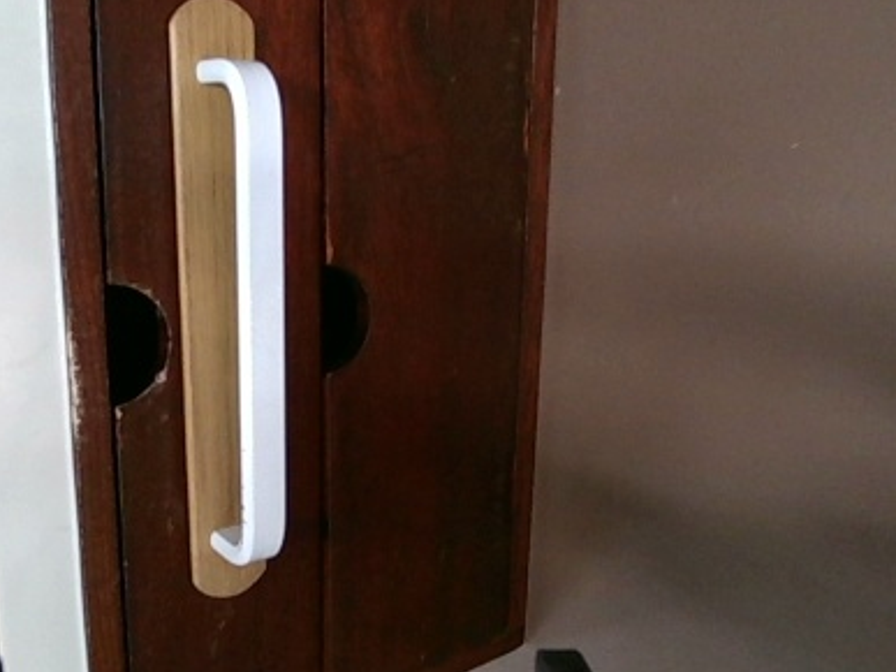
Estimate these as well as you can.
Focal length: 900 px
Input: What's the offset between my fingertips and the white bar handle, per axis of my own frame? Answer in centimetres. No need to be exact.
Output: 1 centimetre left, 4 centimetres up, 12 centimetres forward.
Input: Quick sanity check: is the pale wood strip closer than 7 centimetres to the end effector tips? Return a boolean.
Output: False
